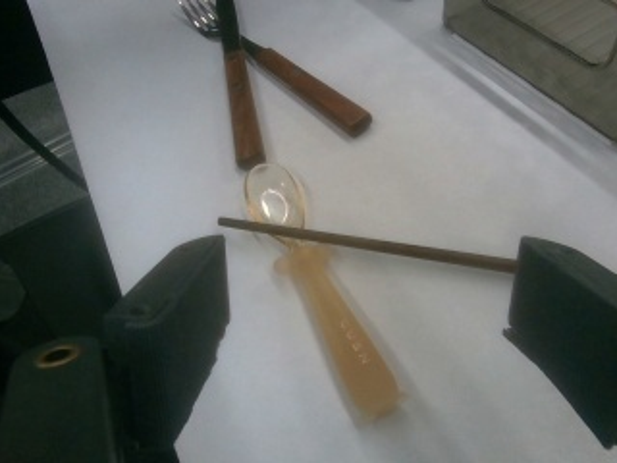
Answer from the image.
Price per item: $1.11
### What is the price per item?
The price per item is $1.11.

### What distance separates the translucent amber spoon at [328, 309] from the camera (inches)? Write numbers in words.
seven inches

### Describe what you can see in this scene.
A white surface holds a translucent spoon with a pale orange handle, with a thin brown stick lying across it. Behind them are a fork and another utensil with brown handles, and part of a metallic object shows at the top right. Dark gripper fingers reach in from both sides.

### Need depth of the spot at pixel [479, 249] from the camera. (in inches) Write numbers in words.
seven inches

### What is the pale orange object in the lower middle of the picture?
A spoon

### Which one is farther, camera-wise: the spot at pixel [536, 309] or the spot at pixel [500, 218]?
the spot at pixel [500, 218]

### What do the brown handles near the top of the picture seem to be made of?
Wood

